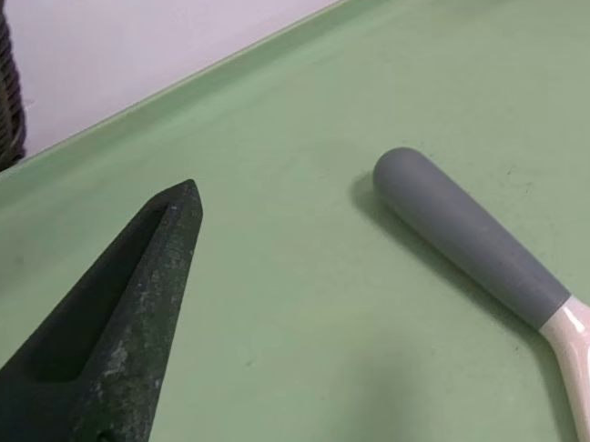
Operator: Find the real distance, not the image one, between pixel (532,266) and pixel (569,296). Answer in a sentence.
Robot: In the real scene, pixel (532,266) and pixel (569,296) are separated by 1.6 cm, point to point.
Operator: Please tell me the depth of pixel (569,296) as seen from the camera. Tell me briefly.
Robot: Pixel (569,296) is at a depth of 18.7 cm.
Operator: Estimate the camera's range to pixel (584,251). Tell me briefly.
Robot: The camera's distance to pixel (584,251) comes out to 21.5 cm.
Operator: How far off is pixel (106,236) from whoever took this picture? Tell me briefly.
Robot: Pixel (106,236) lies at roughly 23.2 cm from the camera.
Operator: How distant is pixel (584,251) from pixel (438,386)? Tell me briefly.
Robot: distance from pixel (438,386) to pixel (584,251) is roughly 8.0 cm
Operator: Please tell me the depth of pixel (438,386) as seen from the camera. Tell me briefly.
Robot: Pixel (438,386) lies at roughly 19.4 cm from the camera.
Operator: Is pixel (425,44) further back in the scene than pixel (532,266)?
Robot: Yes.
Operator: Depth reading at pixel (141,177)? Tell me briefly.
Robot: The z-distance from the camera to pixel (141,177) is 24.6 cm.
